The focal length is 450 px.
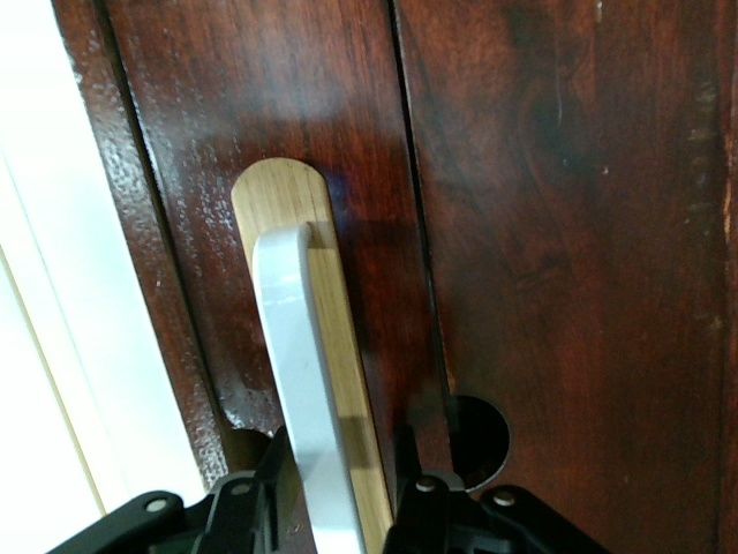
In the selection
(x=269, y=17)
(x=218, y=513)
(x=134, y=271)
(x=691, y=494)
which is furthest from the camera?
(x=691, y=494)

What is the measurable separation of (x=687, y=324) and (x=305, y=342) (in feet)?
0.436

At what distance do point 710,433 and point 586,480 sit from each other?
0.049 metres

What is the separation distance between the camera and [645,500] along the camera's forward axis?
0.173 m

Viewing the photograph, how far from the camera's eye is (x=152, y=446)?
16.4 cm

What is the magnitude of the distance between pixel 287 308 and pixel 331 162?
0.163 feet

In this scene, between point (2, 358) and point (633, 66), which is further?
point (2, 358)

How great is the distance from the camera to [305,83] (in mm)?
131

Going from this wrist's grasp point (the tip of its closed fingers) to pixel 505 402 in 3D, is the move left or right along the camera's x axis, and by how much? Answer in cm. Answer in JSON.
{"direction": "right", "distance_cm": 6.0}

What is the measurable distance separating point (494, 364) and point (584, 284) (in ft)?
0.132

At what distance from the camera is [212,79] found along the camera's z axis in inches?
5.12

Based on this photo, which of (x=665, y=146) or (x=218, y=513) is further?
(x=665, y=146)

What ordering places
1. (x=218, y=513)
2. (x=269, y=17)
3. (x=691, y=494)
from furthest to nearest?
(x=691, y=494) → (x=269, y=17) → (x=218, y=513)

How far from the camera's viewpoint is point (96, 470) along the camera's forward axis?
0.166 m

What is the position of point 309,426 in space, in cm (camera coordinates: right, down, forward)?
(-1.8, 4.0, 12.5)

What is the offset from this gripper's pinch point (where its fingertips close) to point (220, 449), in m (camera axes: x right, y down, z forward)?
(-0.044, 0.009, 0.001)

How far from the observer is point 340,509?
13.2cm

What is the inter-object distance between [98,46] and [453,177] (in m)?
0.110

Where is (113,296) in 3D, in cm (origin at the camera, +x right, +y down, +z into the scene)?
(-8.6, 0.4, 14.8)

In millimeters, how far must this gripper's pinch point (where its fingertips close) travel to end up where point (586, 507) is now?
102

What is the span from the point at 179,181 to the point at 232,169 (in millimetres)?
17

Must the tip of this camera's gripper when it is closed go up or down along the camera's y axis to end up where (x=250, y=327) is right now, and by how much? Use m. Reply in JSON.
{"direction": "up", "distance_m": 0.038}

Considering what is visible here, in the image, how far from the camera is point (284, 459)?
0.135 metres

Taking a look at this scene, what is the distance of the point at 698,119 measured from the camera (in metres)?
0.137

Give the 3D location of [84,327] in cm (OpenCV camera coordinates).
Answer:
(-9.8, 1.5, 15.1)

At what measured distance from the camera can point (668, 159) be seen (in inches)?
5.50
